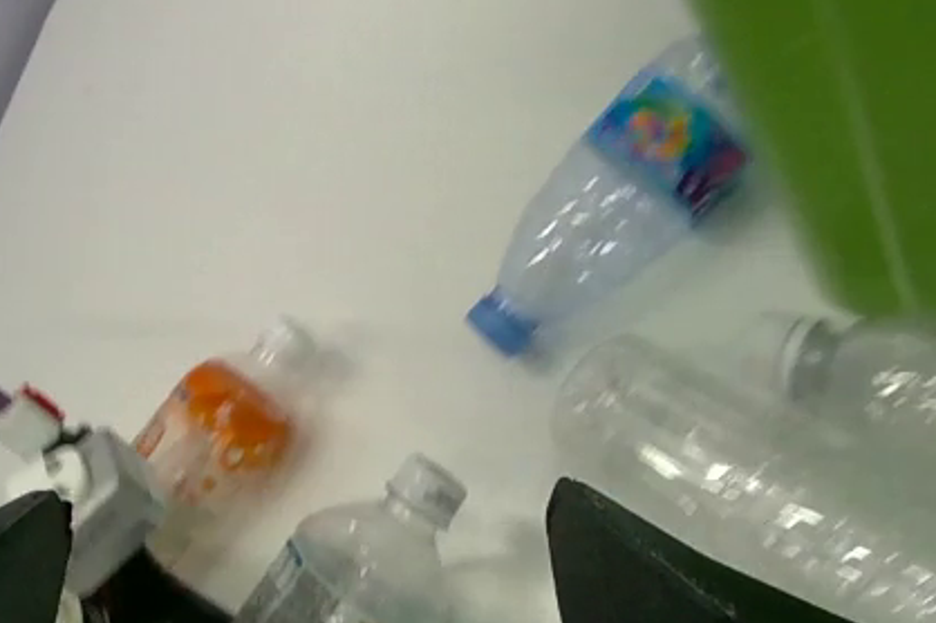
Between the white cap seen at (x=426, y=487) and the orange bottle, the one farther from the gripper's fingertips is the orange bottle.
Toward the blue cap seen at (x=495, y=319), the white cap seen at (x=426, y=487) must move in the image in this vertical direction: up.
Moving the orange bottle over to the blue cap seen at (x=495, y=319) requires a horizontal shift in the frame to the right.
